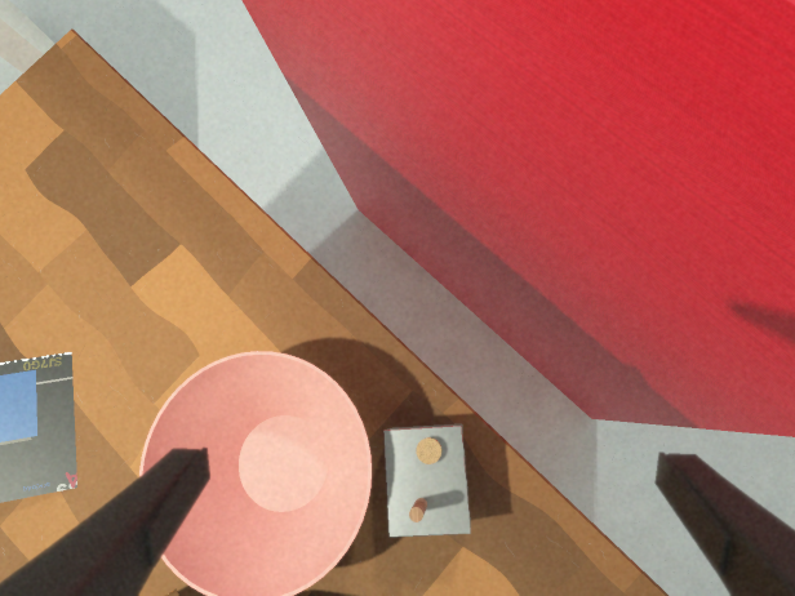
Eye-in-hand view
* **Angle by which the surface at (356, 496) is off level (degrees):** 59°
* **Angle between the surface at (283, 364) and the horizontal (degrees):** 61°
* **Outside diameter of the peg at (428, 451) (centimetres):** 2 centimeters
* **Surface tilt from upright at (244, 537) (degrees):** 37°
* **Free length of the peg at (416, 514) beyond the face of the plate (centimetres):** 4 centimeters
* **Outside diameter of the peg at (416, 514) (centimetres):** 1 centimeter
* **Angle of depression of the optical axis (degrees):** 77°
